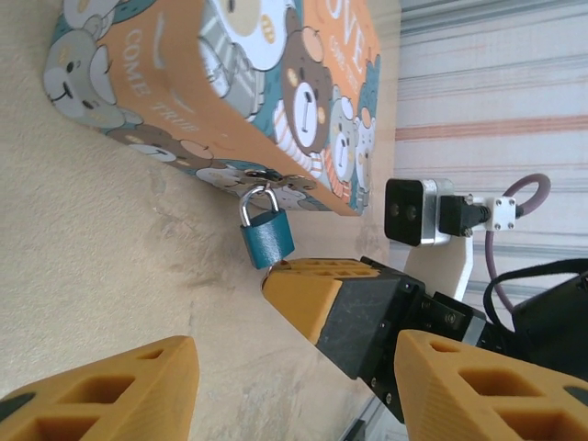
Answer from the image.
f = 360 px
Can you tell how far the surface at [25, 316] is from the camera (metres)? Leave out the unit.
0.123
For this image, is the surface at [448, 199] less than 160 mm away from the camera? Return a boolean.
False
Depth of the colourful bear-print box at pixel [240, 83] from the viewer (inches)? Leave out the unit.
4.2
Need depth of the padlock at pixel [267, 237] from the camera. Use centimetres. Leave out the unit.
18.1
